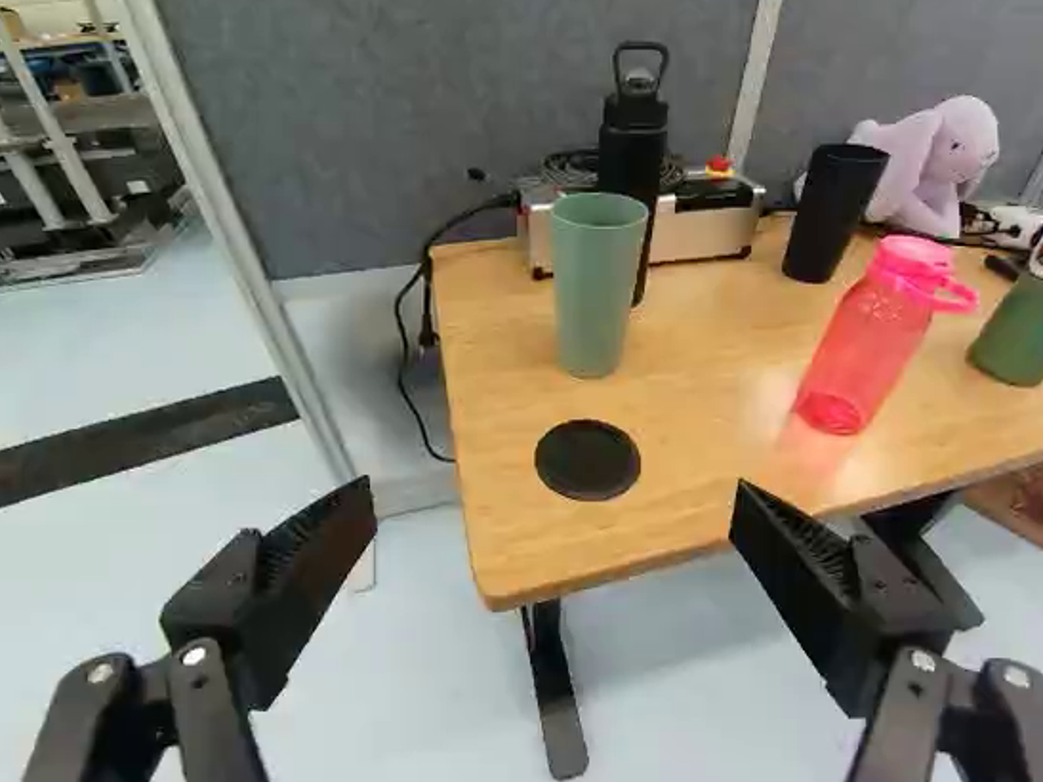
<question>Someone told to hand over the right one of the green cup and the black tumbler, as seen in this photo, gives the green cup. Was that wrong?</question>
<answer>Yes.</answer>
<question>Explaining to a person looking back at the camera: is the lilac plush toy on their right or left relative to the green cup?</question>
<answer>Left.</answer>
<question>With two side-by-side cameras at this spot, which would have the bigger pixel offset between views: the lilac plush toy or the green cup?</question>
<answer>The green cup.</answer>
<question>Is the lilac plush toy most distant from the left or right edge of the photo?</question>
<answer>Left.</answer>
